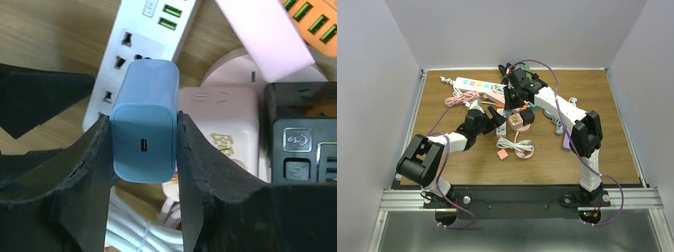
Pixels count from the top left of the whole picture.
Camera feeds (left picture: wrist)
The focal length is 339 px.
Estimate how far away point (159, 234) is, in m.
0.266
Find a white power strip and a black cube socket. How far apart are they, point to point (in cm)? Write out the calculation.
White power strip: pixel (152, 17), depth ≈ 23.1 cm
Black cube socket: pixel (331, 128), depth ≈ 16.4 cm
Offset in the image plane ≈ 11.1 cm
Depth offset = 23.1 - 16.4 = 6.7 cm
Total distance = sqrt(offset in the image plane^2 + depth offset^2) = sqrt(11.1^2 + 6.7^2) = 13.0 cm
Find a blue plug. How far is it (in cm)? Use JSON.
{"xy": [145, 121], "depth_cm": 13.3}
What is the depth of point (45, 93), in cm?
25.0
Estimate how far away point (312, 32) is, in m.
0.208
